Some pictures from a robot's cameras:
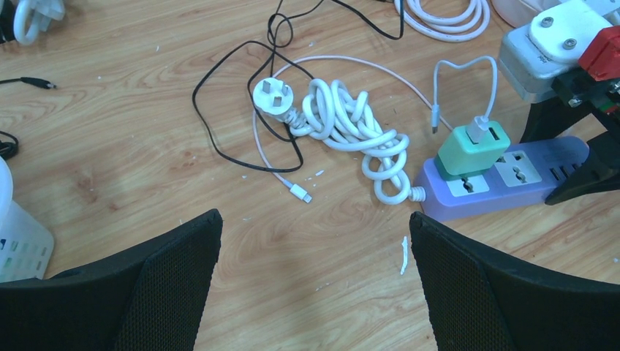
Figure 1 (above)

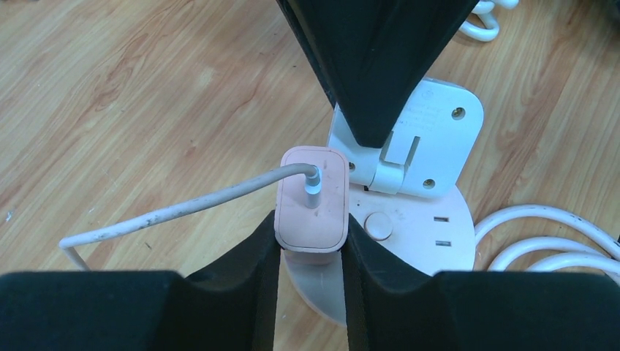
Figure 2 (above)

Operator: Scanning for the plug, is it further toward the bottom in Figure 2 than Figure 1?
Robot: Yes.
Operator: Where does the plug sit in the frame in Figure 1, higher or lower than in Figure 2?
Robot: Higher.
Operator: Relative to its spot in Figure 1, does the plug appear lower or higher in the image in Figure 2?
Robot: Lower.
